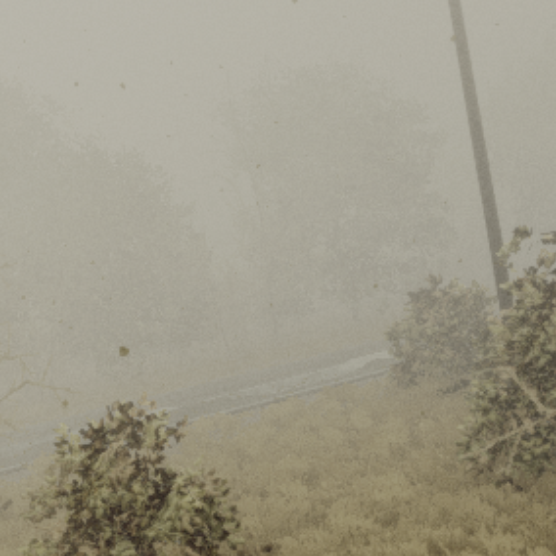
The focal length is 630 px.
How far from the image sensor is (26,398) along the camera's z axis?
29615 mm

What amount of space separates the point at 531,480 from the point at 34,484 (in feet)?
33.8

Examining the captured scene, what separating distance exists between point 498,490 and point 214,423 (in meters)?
9.90

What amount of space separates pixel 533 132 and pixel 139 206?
31.1 m

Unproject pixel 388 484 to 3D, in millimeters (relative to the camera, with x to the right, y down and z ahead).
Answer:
(1689, 3385, 10558)

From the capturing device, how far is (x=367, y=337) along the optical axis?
34.9 meters

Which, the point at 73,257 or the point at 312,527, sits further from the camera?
the point at 73,257

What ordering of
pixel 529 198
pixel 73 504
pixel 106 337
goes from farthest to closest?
1. pixel 529 198
2. pixel 106 337
3. pixel 73 504

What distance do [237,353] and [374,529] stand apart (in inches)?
978

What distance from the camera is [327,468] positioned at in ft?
38.7

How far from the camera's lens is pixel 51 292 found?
30983 millimetres

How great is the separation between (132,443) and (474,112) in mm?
10995

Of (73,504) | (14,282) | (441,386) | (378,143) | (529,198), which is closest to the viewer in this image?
(73,504)

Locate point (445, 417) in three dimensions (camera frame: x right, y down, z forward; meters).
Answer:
(3.63, 3.25, 15.22)

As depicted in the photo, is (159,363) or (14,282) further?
(159,363)

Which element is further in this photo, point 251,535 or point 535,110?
point 535,110
